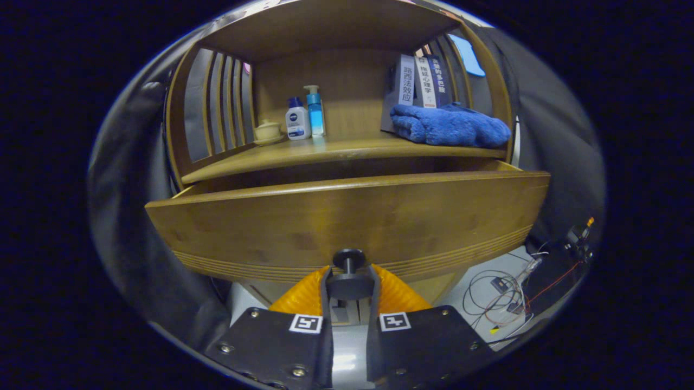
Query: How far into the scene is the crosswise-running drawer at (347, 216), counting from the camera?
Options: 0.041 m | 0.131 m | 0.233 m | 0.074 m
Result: 0.131 m
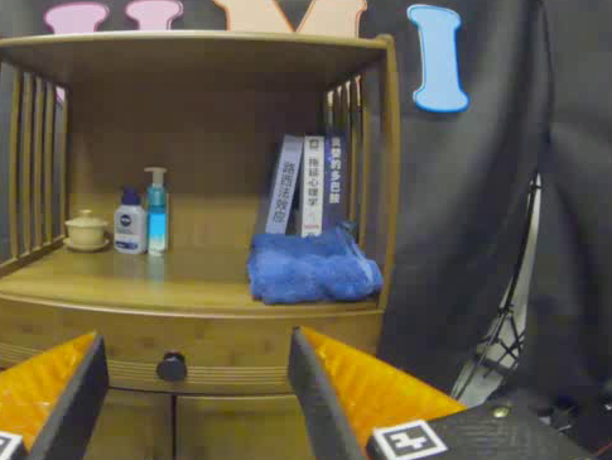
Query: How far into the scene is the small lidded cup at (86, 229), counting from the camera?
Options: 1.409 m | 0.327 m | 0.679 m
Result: 0.679 m
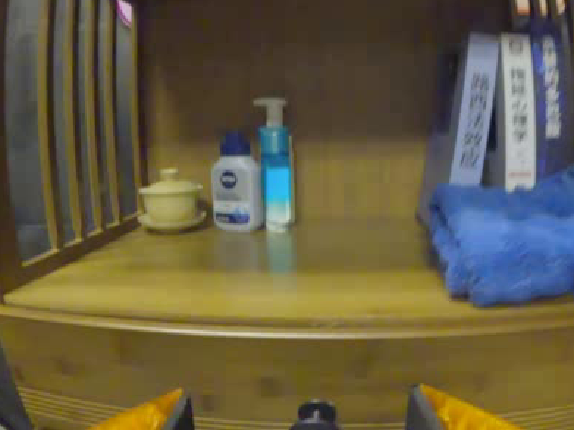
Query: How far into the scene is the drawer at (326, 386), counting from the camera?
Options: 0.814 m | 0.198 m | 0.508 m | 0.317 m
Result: 0.317 m
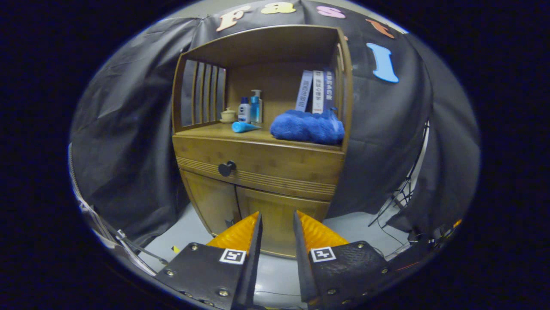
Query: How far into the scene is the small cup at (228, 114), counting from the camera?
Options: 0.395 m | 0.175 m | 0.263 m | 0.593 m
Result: 0.593 m
